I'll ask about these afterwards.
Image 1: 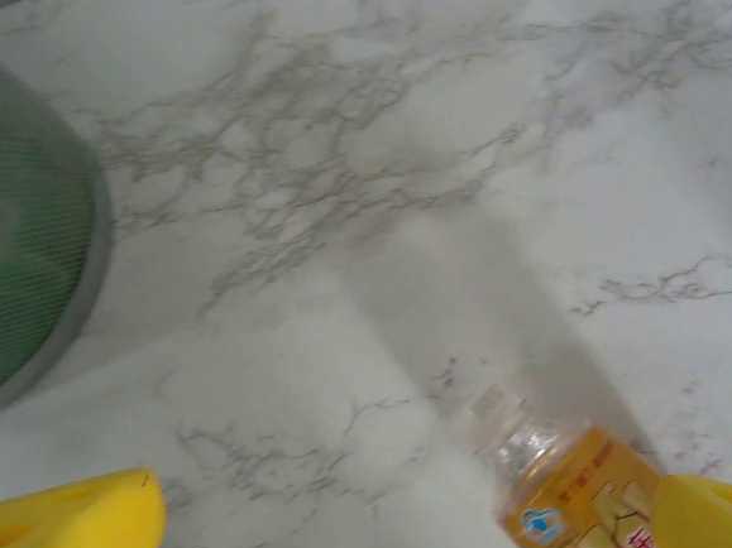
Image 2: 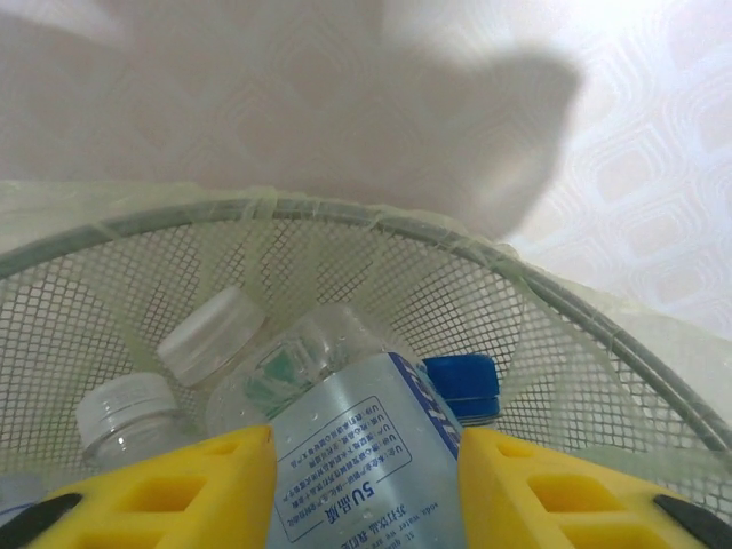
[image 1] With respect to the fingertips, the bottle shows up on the right side of the frame.
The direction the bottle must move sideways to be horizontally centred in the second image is right.
